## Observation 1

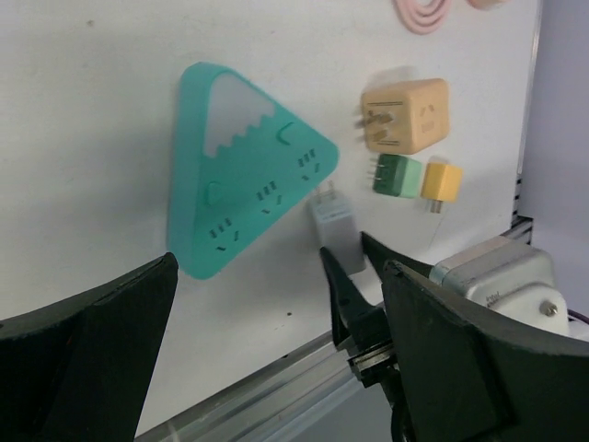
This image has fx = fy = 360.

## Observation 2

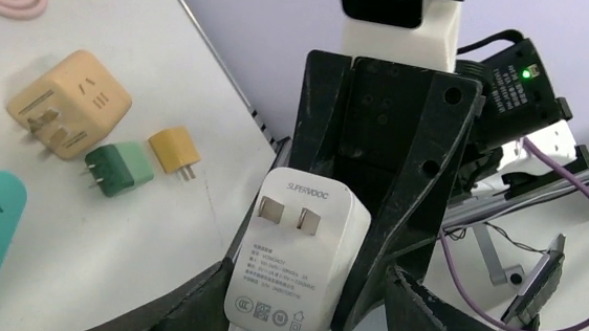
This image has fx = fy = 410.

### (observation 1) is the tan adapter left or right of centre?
right

